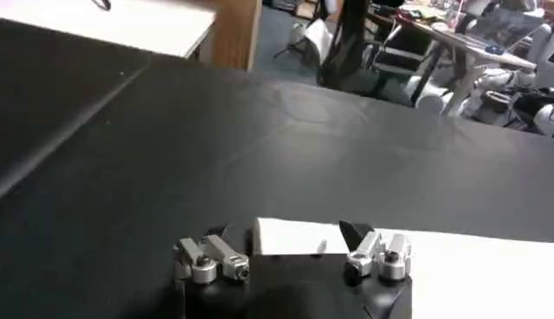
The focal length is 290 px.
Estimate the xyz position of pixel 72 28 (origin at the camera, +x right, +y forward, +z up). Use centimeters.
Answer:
(-38.9, 54.4, 25.2)

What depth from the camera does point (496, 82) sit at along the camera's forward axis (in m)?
1.805

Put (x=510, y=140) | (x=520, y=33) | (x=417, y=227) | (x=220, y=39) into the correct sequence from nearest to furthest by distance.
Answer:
(x=417, y=227) < (x=510, y=140) < (x=220, y=39) < (x=520, y=33)

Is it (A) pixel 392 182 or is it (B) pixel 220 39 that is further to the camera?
(B) pixel 220 39

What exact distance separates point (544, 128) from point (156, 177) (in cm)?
222.5

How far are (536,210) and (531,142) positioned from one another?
0.242 metres

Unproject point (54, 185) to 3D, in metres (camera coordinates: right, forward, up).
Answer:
(-0.187, 0.241, -0.022)

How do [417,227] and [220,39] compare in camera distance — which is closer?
[417,227]

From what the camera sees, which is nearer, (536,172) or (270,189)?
(270,189)

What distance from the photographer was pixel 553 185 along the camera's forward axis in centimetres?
41.0

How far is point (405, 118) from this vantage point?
50.4cm

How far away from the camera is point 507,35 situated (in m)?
1.556

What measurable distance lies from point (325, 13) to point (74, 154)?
12.403 ft

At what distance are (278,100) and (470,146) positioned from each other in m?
0.321

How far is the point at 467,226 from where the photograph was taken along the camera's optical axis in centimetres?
30.5

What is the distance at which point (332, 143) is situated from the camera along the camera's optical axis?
388 millimetres

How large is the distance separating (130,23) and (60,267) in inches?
24.27

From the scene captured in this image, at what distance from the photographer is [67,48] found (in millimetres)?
446

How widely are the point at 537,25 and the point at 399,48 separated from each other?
236.3cm

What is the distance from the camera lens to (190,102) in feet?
1.300

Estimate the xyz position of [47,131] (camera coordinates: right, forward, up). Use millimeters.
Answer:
(-233, 290, 29)

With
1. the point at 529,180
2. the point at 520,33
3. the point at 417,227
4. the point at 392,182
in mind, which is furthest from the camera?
the point at 520,33

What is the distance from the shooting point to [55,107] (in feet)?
1.058
